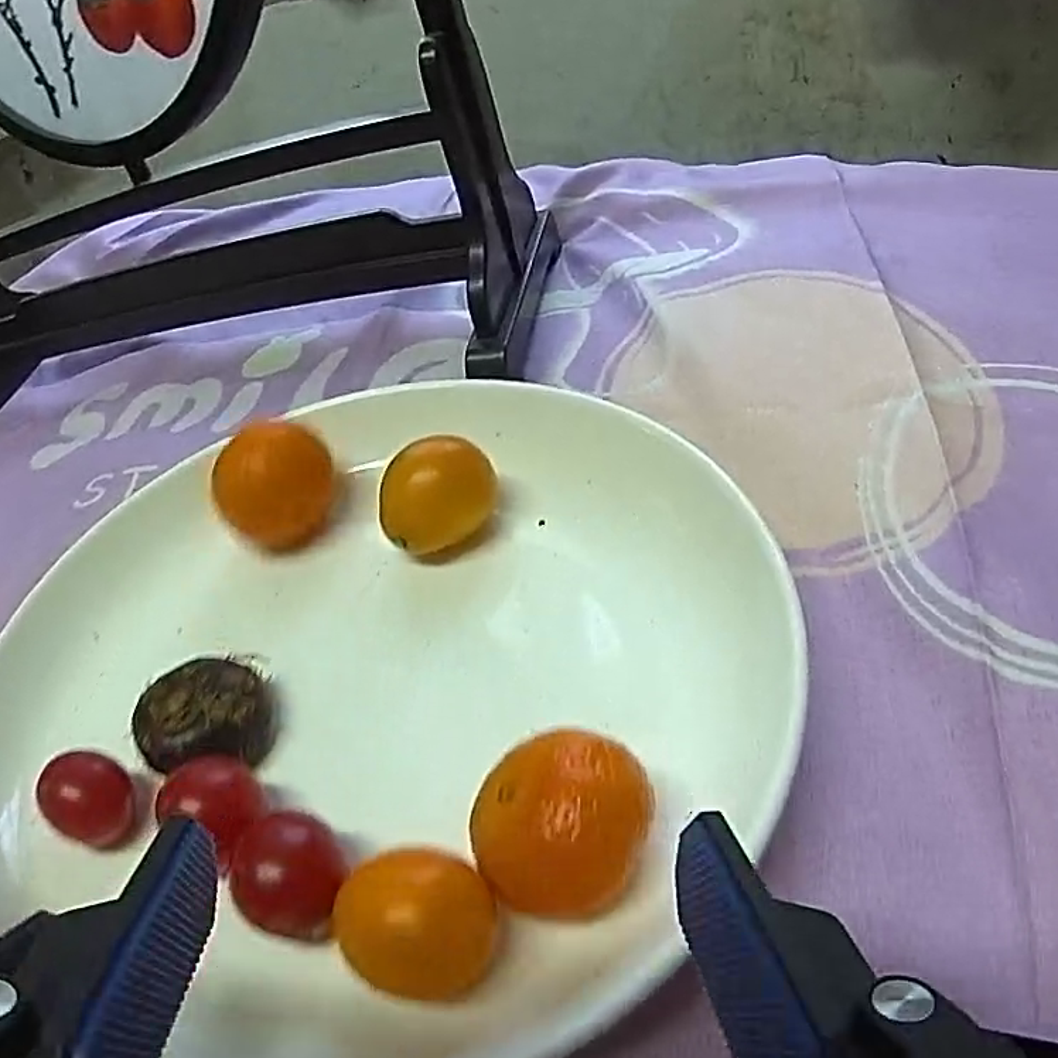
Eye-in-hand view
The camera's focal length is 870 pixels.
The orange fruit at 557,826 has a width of 3.8 centimeters.
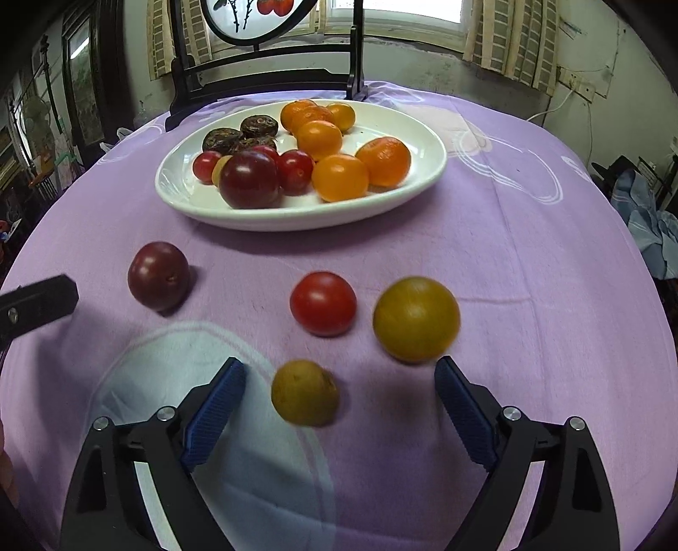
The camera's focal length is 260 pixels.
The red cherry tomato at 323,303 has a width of 3.1 centimeters.
